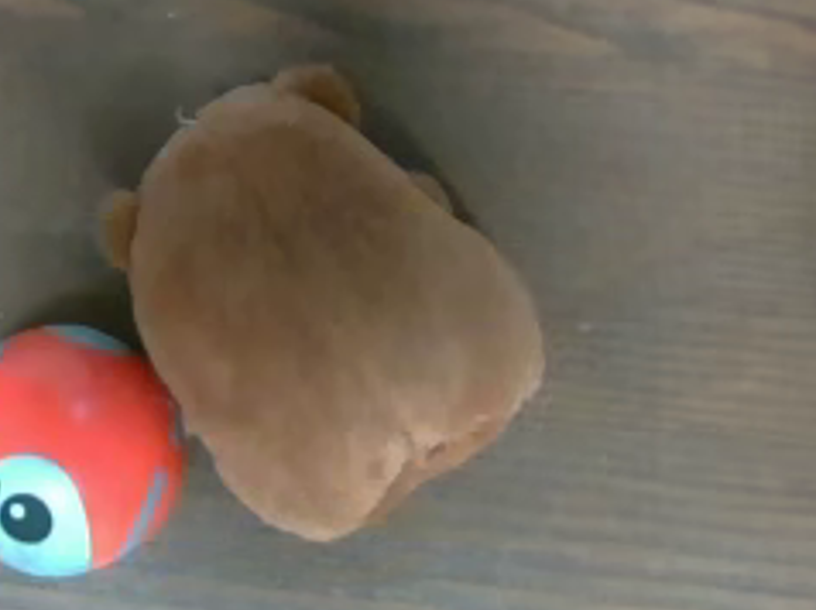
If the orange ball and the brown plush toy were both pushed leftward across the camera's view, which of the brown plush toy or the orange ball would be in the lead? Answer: the orange ball
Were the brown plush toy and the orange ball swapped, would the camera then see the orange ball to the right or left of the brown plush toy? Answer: right
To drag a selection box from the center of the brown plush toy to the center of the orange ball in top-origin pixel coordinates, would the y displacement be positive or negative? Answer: positive
